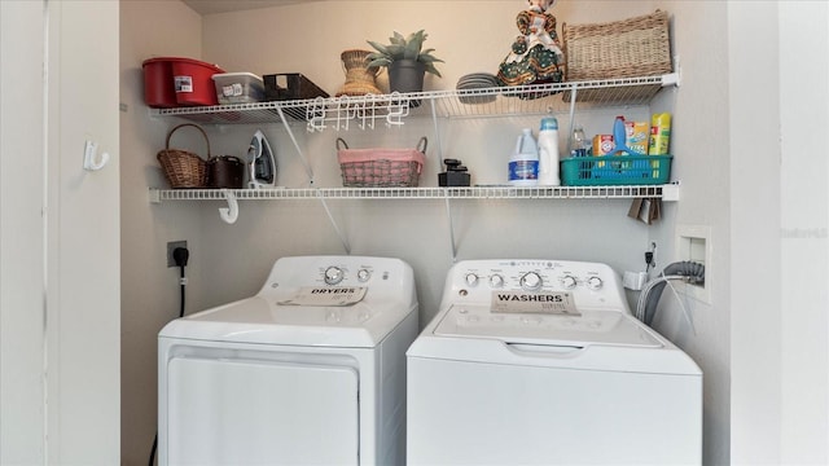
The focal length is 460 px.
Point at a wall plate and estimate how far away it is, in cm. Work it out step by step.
Position in the image: (697, 254)
Opposite edges: (692, 225), (701, 300)
Span in the image = sqrt((701 - 692)^2 + (300 - 225)^2) = 76 px
True span ≈ 24.0 cm
Depth = focal length * true span / span in the image = 460 * 24.0 / 76 = 145.3 cm
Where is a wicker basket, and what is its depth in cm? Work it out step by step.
Position in the image: (618, 48)
Opposite edges: (565, 55), (670, 42)
Span in the image = sqrt((670 - 565)^2 + (55 - 42)^2) = 106 px
True span ≈ 38.0 cm
Depth = focal length * true span / span in the image = 460 * 38.0 / 106 = 164.9 cm
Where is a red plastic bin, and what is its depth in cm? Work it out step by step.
Position in the image: (179, 82)
Opposite edges: (144, 82), (213, 83)
Span in the image = sqrt((213 - 144)^2 + (83 - 82)^2) = 69 px
True span ≈ 28.3 cm
Depth = focal length * true span / span in the image = 460 * 28.3 / 69 = 188.7 cm
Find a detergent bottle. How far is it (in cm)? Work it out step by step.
Position in the image: (548, 153)
Opposite edges: (548, 117), (548, 185)
Span in the image = 185 - 117 = 68 px
True span ≈ 25.7 cm
Depth = focal length * true span / span in the image = 460 * 25.7 / 68 = 173.9 cm
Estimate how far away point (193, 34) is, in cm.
224.6
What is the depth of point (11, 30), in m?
0.907
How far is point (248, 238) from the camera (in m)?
2.275
